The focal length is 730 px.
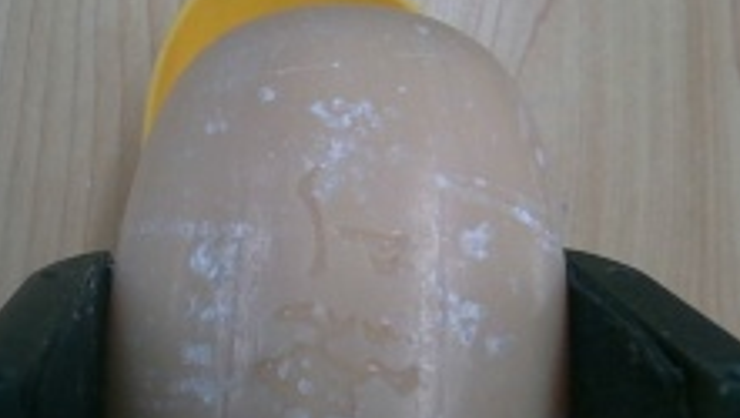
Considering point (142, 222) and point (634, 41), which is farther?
point (634, 41)

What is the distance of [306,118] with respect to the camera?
2.98 inches

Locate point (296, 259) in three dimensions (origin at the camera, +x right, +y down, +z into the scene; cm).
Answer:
(-0.7, 0.5, 7.0)

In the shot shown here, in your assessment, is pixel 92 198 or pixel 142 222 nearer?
pixel 142 222

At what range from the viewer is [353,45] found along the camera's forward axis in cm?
8.2

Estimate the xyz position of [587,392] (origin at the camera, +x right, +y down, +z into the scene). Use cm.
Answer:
(2.4, 2.1, 8.3)

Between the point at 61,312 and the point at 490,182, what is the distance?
0.046 metres

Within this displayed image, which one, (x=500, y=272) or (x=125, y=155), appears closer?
(x=500, y=272)

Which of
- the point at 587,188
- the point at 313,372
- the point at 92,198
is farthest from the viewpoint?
the point at 587,188

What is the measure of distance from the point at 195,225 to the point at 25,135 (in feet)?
0.431

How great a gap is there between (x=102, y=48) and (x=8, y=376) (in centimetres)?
14.9

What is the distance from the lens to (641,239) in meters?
0.214

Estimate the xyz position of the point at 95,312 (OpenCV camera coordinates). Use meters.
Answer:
(-0.030, 0.011, 0.076)

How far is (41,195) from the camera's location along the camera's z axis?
0.583 ft

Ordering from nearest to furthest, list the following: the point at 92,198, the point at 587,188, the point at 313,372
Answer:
the point at 313,372 < the point at 92,198 < the point at 587,188

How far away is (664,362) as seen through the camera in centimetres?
7.3

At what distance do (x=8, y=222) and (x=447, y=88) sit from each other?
0.449 ft

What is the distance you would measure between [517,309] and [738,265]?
170mm

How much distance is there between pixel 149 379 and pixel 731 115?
209 mm

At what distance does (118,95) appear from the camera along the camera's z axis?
18.9 centimetres

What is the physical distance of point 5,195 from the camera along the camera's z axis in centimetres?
17.5

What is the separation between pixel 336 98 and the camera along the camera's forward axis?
0.077m

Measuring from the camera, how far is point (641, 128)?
22.2 centimetres
